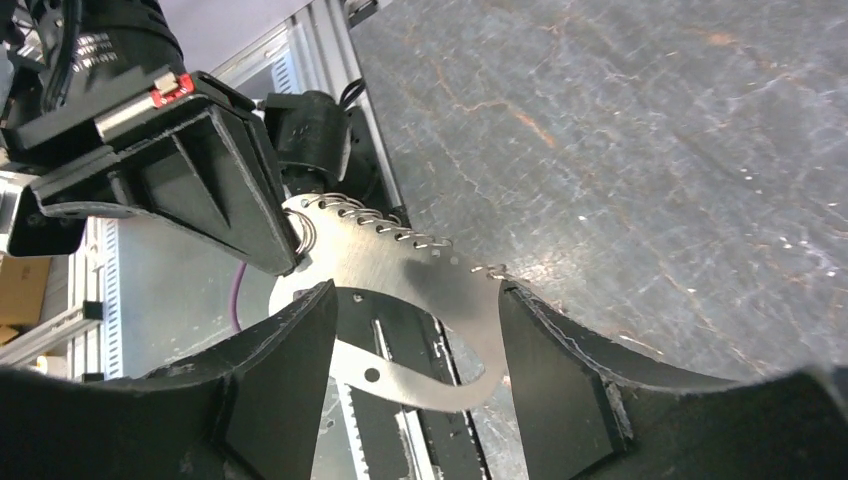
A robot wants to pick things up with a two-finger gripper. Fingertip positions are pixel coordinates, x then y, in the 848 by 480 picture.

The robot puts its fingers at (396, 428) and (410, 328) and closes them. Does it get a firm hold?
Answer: Yes

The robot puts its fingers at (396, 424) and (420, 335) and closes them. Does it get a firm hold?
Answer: Yes

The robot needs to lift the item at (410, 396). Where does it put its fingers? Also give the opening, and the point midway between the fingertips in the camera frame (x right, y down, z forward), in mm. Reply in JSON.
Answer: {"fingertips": [[418, 424], [434, 346]], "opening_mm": 42, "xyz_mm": [3, 77, 233]}

